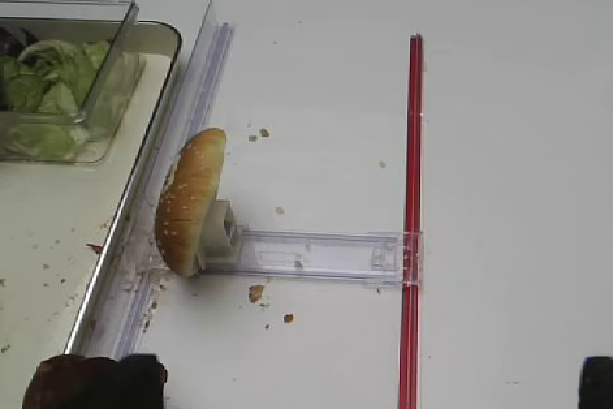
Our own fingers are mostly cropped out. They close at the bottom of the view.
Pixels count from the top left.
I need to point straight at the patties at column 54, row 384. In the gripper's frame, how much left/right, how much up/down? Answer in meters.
Left: 0.143 m and down: 0.098 m.
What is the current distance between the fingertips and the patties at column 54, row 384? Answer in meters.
Around 0.226 m.
